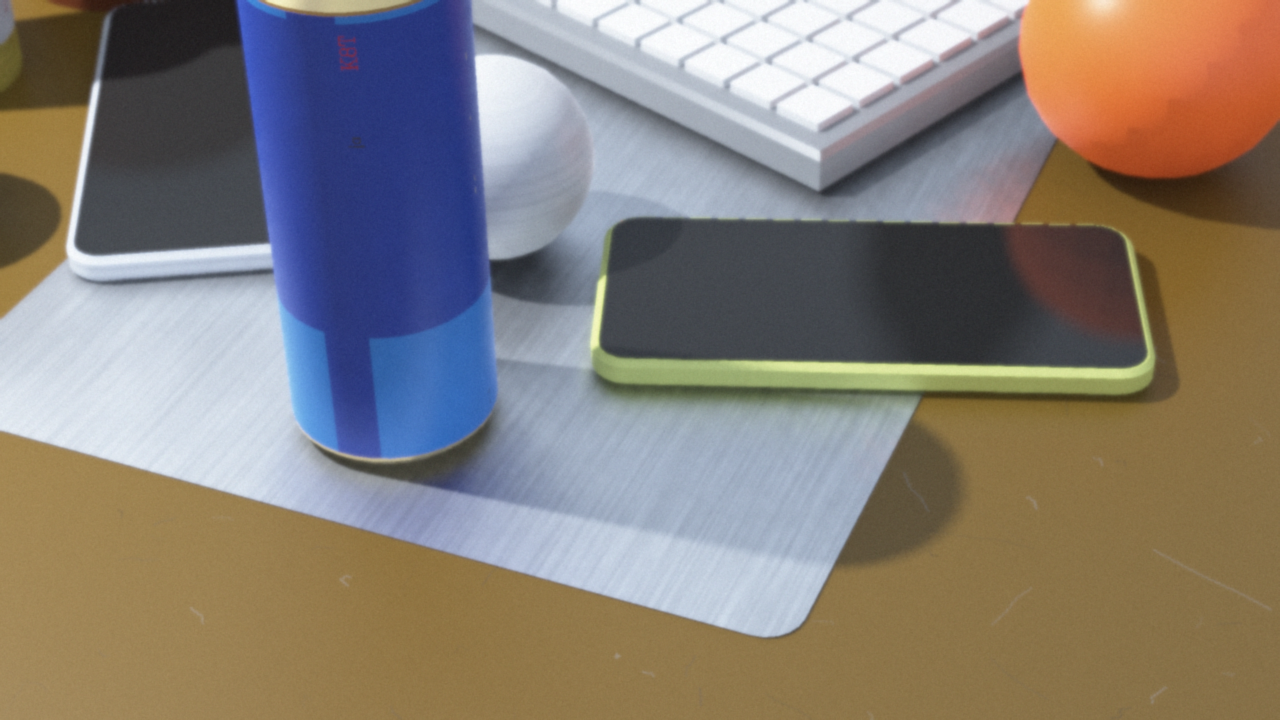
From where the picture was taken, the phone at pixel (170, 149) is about 693 mm away.
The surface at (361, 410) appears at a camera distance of 570 mm.
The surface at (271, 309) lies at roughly 640 mm from the camera.
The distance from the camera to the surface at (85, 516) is 571 mm.
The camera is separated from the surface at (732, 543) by 558 mm.
